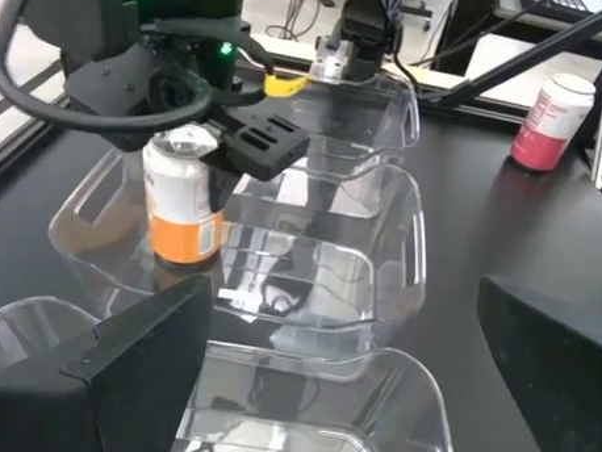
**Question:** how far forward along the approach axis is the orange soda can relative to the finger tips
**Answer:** 22.8 cm

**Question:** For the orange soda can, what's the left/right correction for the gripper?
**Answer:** 11.6 cm left

